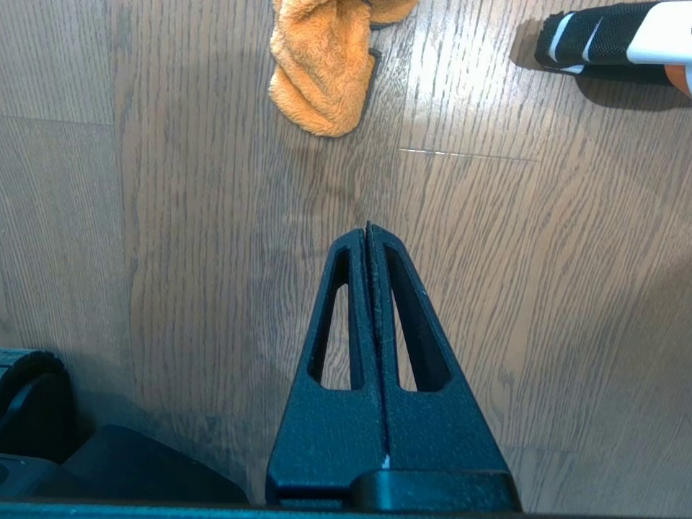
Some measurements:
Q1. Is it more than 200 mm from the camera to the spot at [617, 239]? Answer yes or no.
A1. yes

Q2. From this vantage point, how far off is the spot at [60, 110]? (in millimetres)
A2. 391 mm

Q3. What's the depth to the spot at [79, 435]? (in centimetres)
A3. 51.5 cm

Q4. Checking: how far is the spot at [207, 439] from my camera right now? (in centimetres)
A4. 51.4 cm

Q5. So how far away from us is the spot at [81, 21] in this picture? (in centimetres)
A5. 36.6 cm

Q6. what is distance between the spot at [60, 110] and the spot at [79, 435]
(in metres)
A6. 0.363 m

